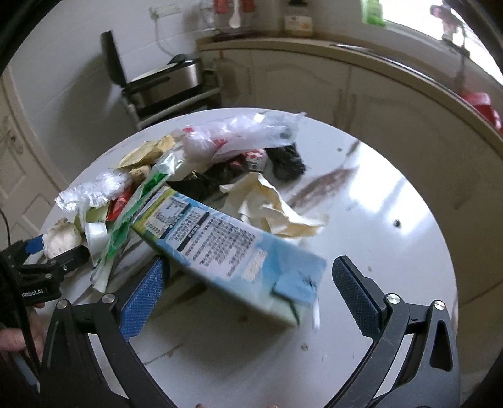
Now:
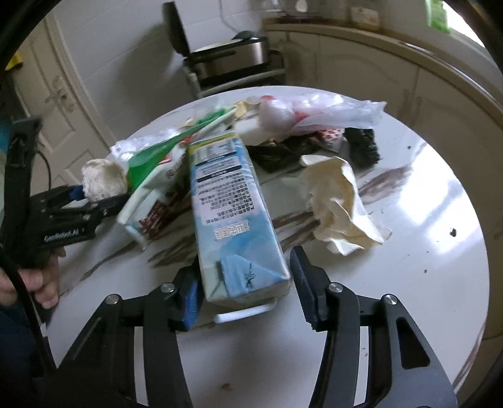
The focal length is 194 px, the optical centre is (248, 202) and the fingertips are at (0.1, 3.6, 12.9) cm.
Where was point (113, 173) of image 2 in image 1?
[66, 228]
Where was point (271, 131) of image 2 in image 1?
[194, 161]
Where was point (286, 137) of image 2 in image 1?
[210, 166]
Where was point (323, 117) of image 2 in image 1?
[240, 141]
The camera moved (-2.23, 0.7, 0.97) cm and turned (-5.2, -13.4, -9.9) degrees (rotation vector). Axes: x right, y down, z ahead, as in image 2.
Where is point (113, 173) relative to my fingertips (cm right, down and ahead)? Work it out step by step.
In image 1: (66, 228)
Lens distortion: too large to triangulate
Depth: about 16.1 cm
Right of the camera: about -13.7 cm
Down from the camera: about -2.9 cm
From the fingertips = (right, down, depth) - fingertips = (-13.7, -2.9, 16.1) - (0.1, 3.6, 12.9) = (-13.8, -6.5, 3.2) cm
Would the fingertips close on that exact spot? no
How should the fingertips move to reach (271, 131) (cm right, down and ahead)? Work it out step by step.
In image 1: (194, 161)
Lens distortion: too large to triangulate
Depth: about 16.8 cm
Right of the camera: about 2.1 cm
Down from the camera: about -6.5 cm
From the fingertips = (right, down, depth) - fingertips = (2.1, -6.5, 16.8) - (0.1, 3.6, 12.9) = (2.0, -10.1, 3.9) cm
Would the fingertips close on that exact spot? no
